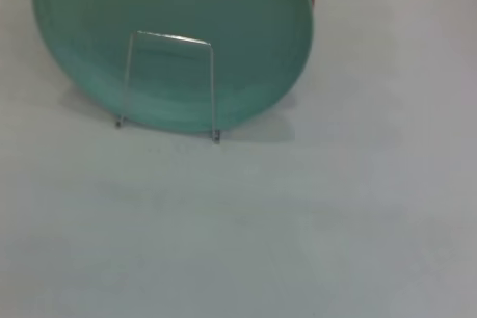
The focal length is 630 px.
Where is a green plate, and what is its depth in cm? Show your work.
Location: (254, 16)
Opposite edges: (51, 51), (309, 51)
Apparent size = 309 − 51 = 258 px
Physical size ≈ 20.4 cm
Depth = focal length × physical size ÷ apparent size = 630 × 20.4 ÷ 258 = 49.8 cm
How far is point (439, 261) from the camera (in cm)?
49.0
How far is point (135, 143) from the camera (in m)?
0.531
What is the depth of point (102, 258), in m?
0.474
